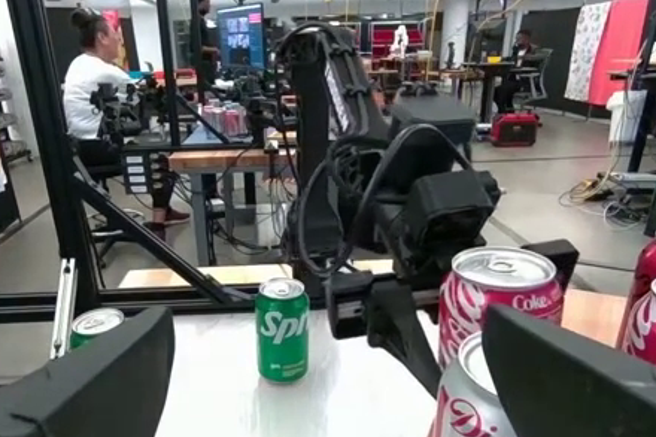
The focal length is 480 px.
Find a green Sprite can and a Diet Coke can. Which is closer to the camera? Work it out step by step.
Green Sprite can: pixel (91, 321), depth: about 54.1 cm
Diet Coke can: pixel (498, 275), depth: about 26.8 cm
Depths: 26.8 < 54.1
Closer to the camera: Diet Coke can
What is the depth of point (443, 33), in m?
5.605
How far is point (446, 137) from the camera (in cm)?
36.3
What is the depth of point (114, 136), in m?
2.459
